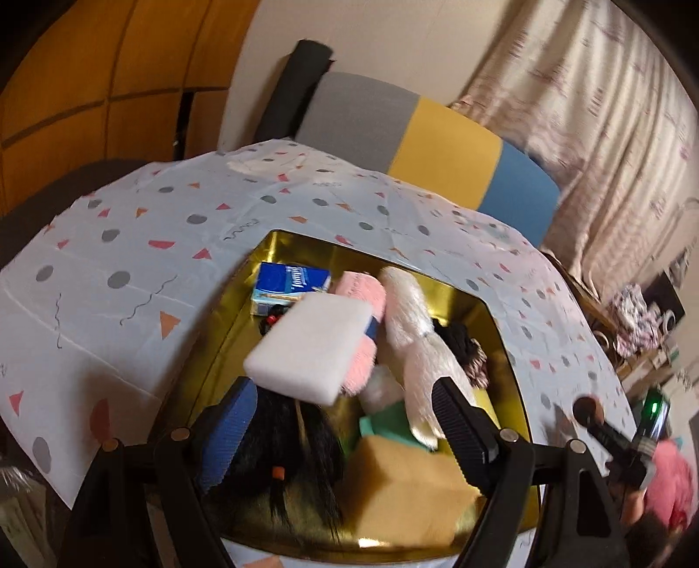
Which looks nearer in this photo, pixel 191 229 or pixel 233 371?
pixel 233 371

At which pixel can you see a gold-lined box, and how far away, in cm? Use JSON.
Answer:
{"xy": [501, 365], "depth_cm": 24.4}

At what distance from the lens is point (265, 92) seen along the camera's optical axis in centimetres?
95.3

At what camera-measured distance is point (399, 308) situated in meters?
0.230

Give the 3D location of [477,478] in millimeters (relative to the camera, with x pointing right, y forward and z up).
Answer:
(41, 62, -53)

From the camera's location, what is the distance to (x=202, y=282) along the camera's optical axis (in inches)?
10.09

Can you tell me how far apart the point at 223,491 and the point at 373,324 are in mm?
169

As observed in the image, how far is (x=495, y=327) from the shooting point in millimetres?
274

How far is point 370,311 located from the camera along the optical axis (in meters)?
0.213

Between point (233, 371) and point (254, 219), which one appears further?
point (254, 219)

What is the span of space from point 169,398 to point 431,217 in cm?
65.6

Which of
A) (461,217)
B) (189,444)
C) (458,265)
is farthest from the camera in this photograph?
(461,217)

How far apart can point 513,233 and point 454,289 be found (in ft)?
2.274

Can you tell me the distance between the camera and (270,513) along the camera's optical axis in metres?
0.124

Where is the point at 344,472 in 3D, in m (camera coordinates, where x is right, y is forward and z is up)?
(0.001, 0.150, -0.108)

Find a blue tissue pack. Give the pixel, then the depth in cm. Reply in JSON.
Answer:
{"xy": [291, 284], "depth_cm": 24.8}

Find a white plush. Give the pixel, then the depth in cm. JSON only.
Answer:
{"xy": [419, 345], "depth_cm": 19.7}

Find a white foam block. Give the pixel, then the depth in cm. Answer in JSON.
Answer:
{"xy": [313, 345], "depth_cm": 16.4}

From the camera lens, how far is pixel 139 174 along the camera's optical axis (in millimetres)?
384

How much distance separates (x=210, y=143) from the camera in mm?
1050

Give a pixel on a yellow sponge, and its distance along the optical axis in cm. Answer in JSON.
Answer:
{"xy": [406, 490], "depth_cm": 11.6}

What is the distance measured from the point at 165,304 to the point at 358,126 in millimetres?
918

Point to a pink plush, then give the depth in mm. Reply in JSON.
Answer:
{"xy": [363, 292], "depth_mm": 236}
